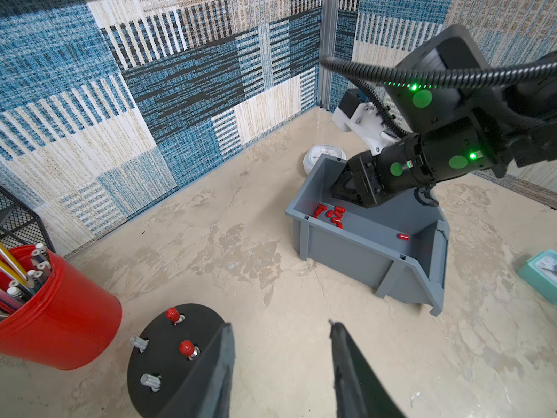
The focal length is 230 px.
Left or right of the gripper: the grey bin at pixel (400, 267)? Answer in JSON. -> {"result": "right"}
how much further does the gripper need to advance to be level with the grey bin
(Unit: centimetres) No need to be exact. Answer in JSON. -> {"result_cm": 18}
